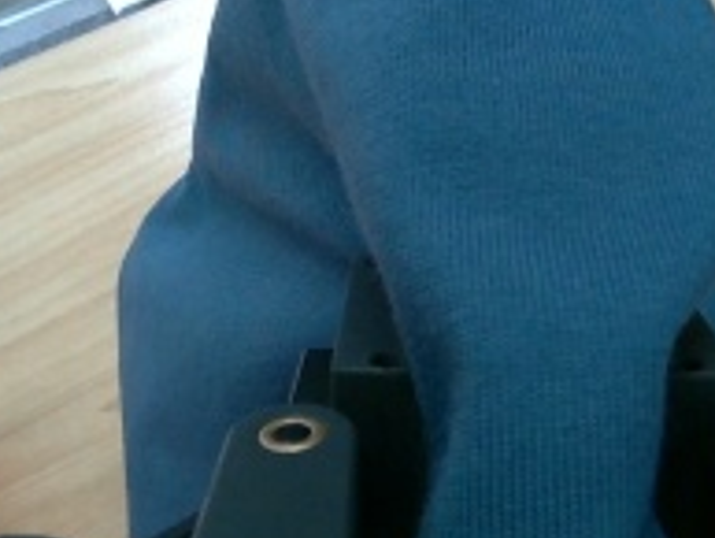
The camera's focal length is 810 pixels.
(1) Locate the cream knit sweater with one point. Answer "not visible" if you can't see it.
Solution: not visible
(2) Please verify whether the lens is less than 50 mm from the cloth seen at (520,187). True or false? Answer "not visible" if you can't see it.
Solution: false
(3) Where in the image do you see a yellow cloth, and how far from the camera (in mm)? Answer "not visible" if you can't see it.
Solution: not visible
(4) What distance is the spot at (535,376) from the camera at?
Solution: about 71 mm
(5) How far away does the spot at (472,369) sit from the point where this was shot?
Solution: about 73 mm
